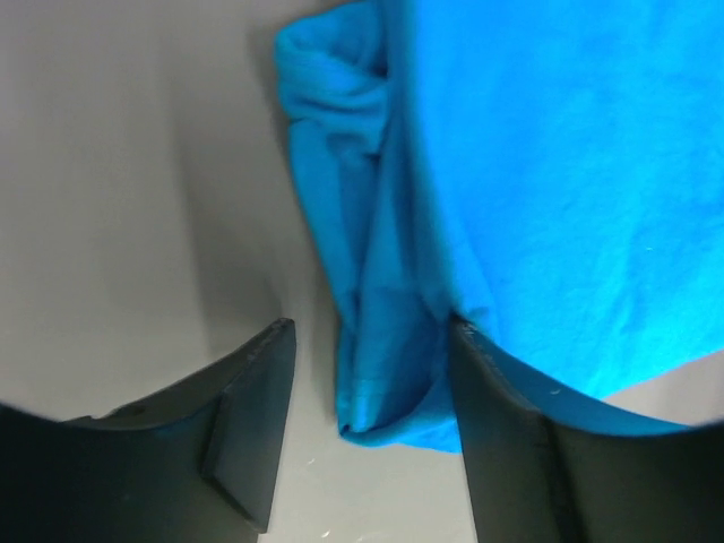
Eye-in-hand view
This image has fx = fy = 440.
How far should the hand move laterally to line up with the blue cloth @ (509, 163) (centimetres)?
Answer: right: 4.3
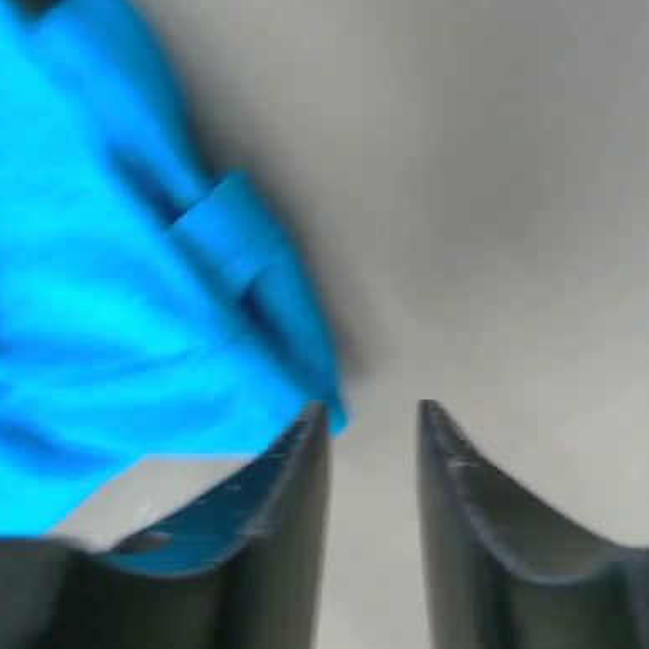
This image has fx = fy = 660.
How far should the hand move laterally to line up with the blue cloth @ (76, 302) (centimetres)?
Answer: left: 9.6
